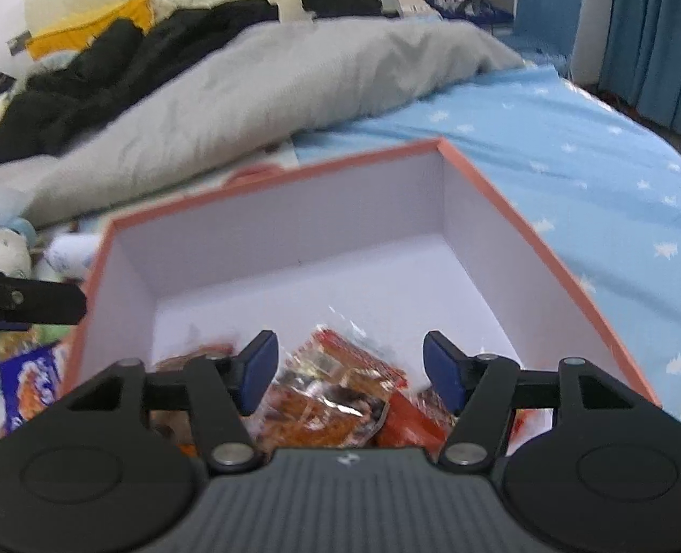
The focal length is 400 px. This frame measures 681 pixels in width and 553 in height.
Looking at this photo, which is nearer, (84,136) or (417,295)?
(417,295)

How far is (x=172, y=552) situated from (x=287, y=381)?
0.27m

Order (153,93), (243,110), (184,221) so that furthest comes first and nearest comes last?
(153,93) > (243,110) > (184,221)

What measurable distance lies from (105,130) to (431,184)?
570 millimetres

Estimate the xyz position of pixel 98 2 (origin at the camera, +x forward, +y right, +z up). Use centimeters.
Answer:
(122.5, -111.8, 120.2)

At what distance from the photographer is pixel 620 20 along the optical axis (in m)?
1.41

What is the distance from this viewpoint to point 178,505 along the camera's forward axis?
0.149ft

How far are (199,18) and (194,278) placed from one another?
0.64 meters

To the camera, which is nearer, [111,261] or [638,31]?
[111,261]

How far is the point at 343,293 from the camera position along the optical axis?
39.3 cm

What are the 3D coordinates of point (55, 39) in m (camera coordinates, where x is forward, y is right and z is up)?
(1.184, -1.283, 1.012)

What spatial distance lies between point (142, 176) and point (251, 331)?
325 mm

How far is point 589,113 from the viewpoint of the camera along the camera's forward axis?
0.60m

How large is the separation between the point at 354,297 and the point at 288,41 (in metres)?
0.59

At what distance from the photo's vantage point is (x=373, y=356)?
33.4cm

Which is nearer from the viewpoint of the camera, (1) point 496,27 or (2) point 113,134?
(2) point 113,134

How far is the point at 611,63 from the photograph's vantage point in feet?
5.32

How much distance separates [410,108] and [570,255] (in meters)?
0.40

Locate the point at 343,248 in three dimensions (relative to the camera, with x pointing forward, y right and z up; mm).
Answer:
(420, 4, 30)

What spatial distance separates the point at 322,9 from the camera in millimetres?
1137

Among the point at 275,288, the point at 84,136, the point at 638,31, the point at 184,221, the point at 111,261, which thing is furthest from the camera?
the point at 638,31

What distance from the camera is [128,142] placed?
1.784 ft

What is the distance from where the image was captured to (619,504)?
0.130 feet
